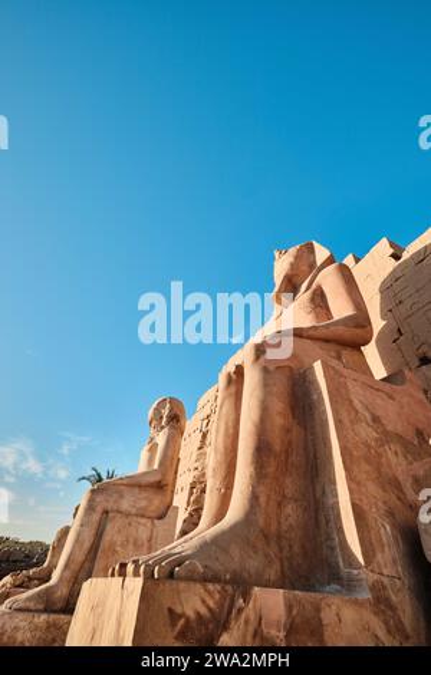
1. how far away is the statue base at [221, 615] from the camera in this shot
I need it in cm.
Approximately 327.1 cm.
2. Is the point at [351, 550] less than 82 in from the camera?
No.
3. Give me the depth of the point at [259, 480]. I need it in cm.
Approximately 458.2 cm.
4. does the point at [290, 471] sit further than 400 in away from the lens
No.
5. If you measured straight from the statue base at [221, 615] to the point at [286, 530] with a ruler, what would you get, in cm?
Approximately 135.9 cm.
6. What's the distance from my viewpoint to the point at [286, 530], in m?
Approximately 4.470 m.
